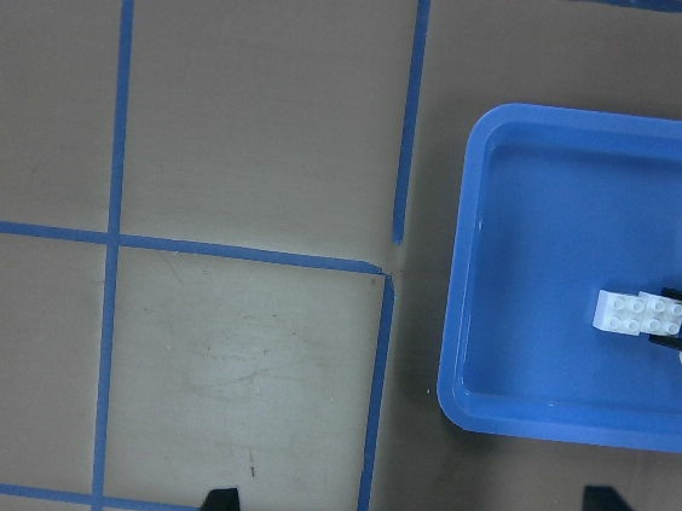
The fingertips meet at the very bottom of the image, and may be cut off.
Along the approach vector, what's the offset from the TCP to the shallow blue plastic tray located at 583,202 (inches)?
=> About 12.7 inches
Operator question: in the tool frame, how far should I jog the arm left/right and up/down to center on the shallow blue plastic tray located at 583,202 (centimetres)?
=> Right 16.7 centimetres and up 10.0 centimetres
